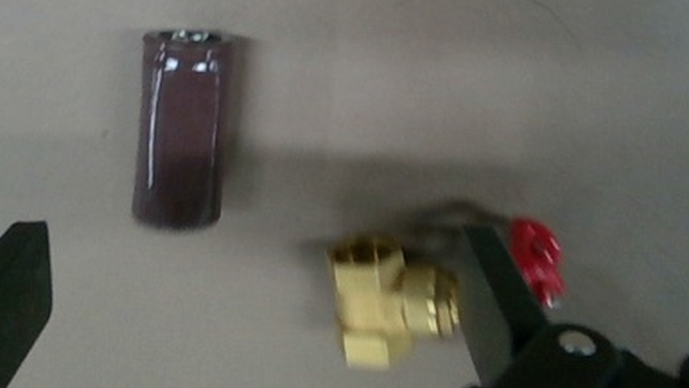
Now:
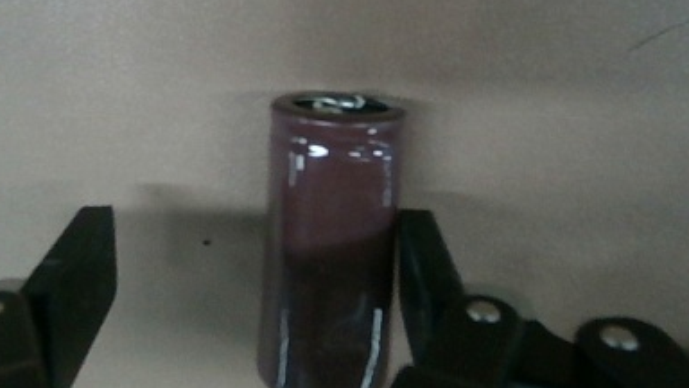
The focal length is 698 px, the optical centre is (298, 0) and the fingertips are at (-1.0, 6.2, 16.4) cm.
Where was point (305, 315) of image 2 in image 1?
[164, 174]
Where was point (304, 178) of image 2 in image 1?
[161, 84]
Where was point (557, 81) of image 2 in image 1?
[343, 26]
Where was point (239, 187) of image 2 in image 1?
[127, 94]
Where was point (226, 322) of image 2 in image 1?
[115, 184]
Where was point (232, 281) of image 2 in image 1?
[120, 157]
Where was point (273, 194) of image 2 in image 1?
[143, 97]
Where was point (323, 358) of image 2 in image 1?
[176, 201]
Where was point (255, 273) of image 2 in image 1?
[134, 150]
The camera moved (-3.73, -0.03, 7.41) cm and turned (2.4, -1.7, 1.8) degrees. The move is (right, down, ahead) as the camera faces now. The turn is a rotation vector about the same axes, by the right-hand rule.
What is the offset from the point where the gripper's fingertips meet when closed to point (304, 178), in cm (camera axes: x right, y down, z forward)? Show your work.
Match in image 1: (161, 84)
Lens distortion: small
Corrected for the turn = (161, 84) rotated by (-2.4, 1.7, -1.8) degrees = (185, 117)
Shift in x = 185 - 304 = -119 px
Pixels from centre = 185 - 298 = -113 px
Depth = (focal length * move right - pixels from centre * move ahead) / shift = (698 * (-3.73) - (-113) * 7.41) / (-119) = (-2603.54 - (-837.33)) / (-119) = -1766.21 / (-119) = 14.8 cm
Right of the camera = (x - centre x) * depth / focal length = (304 - 298) * 14.8 / 698 = 0.1 cm
Down from the camera = (y - centre y) * depth / focal length = (178 - 0) * 14.8 / 698 = 3.8 cm
From the fingertips = (right, down, depth) - fingertips = (0.1, 3.8, 14.8) - (-1.0, 6.2, 16.4) = (1.1, -2.4, -1.6) cm
Is that point where the fingertips would close? no
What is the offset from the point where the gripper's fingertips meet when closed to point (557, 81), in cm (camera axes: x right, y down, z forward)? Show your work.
Match in image 1: (343, 26)
Lens distortion: small
Corrected for the turn = (343, 26) rotated by (-2.4, 1.7, -1.8) degrees = (365, 54)
Shift in x = 365 - 557 = -192 px
Pixels from centre = 365 - 298 = 67 px
Depth = (focal length * move right - pixels from centre * move ahead) / shift = (698 * (-3.73) - 67 * 7.41) / (-192) = (-2603.54 - 496.47) / (-192) = -3100.01 / (-192) = 16.1 cm
Right of the camera = (x - centre x) * depth / focal length = (557 - 298) * 16.1 / 698 = 6.0 cm
Down from the camera = (y - centre y) * depth / focal length = (81 - 0) * 16.1 / 698 = 1.9 cm
From the fingertips = (right, down, depth) - fingertips = (6.0, 1.9, 16.1) - (-1.0, 6.2, 16.4) = (7.0, -4.3, -0.3) cm
Is that point where the fingertips would close? no
